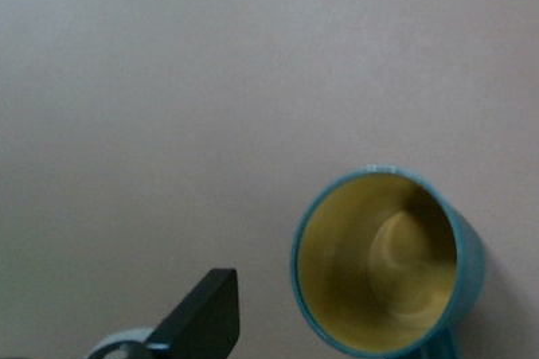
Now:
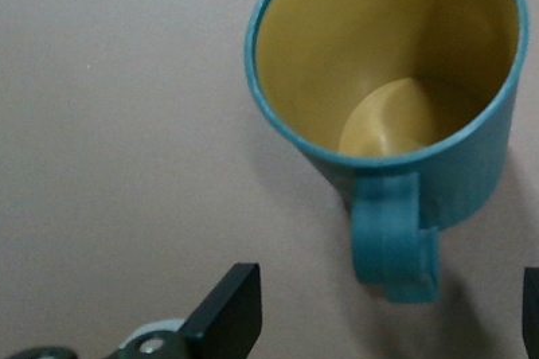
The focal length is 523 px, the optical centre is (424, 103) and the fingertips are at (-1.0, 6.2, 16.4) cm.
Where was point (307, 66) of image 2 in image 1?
[331, 262]
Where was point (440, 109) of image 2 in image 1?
[429, 226]
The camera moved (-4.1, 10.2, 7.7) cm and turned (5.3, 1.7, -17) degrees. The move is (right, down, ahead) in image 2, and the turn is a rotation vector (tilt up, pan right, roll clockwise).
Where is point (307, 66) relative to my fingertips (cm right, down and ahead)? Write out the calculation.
In image 1: (331, 262)
Lens distortion: small
Corrected for the turn = (331, 262) rotated by (-5.3, -1.7, 17) degrees = (261, 279)
Shift in y = 279 - 66 = 213 px
Pixels from centre = 279 - 103 = 176 px
Depth = (focal length * move down - pixels from centre * move ahead) / shift = (523 * 10.2 - 176 * 7.7) / 213 = (5334.6 - 1355.2) / 213 = 3979.4 / 213 = 18.7 cm
Right of the camera = (x - centre x) * depth / focal length = (307 - 424) * 18.7 / 523 = -4.2 cm
Down from the camera = (y - centre y) * depth / focal length = (66 - 103) * 18.7 / 523 = -1.3 cm
From the fingertips = (right, down, depth) - fingertips = (-4.2, -1.3, 18.7) - (-1.0, 6.2, 16.4) = (-3.2, -7.5, 2.3) cm
Would closing now pinch that exact spot? no
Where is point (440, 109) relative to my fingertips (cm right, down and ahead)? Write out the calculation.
In image 1: (429, 226)
Lens distortion: small
Corrected for the turn = (429, 226) rotated by (-5.3, -1.7, 17) degrees = (369, 271)
Shift in y = 271 - 109 = 162 px
Pixels from centre = 271 - 103 = 168 px
Depth = (focal length * move down - pixels from centre * move ahead) / shift = (523 * 10.2 - 168 * 7.7) / 162 = (5334.6 - 1293.6) / 162 = 4041 / 162 = 24.9 cm
Right of the camera = (x - centre x) * depth / focal length = (440 - 424) * 24.9 / 523 = 0.8 cm
Down from the camera = (y - centre y) * depth / focal length = (109 - 103) * 24.9 / 523 = 0.3 cm
From the fingertips = (right, down, depth) - fingertips = (0.8, 0.3, 24.9) - (-1.0, 6.2, 16.4) = (1.8, -5.9, 8.5) cm
Would closing now pinch that exact spot? no
